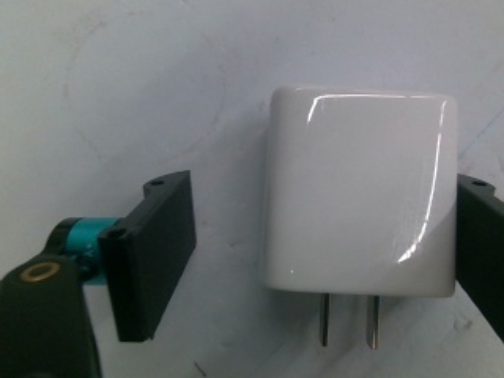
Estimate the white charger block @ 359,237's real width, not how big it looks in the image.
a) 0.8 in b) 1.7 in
b)
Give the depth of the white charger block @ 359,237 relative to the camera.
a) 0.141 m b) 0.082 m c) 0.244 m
b)
